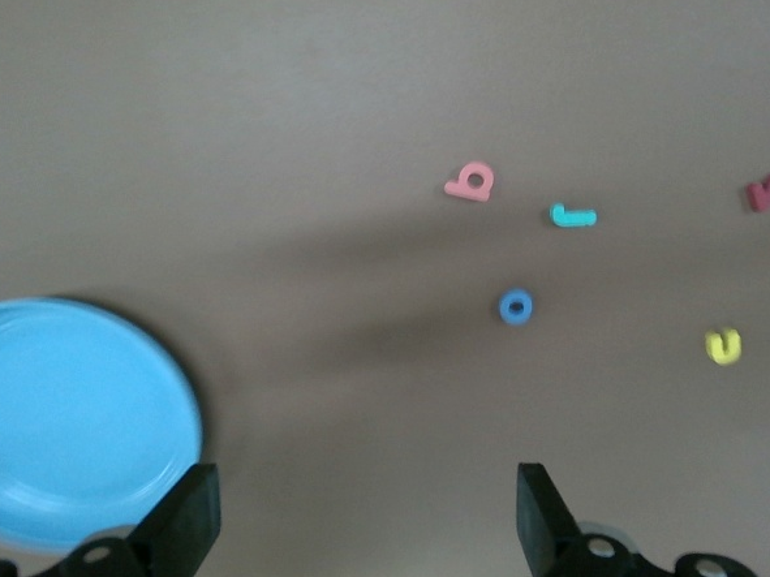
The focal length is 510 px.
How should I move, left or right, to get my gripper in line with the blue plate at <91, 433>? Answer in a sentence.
Relative to my fingers, the blue plate at <91, 433> is on my left.
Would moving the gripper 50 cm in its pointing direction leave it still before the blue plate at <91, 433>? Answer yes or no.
No.
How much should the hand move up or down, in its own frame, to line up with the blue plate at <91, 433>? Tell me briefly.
The gripper should go 6.8 cm down.
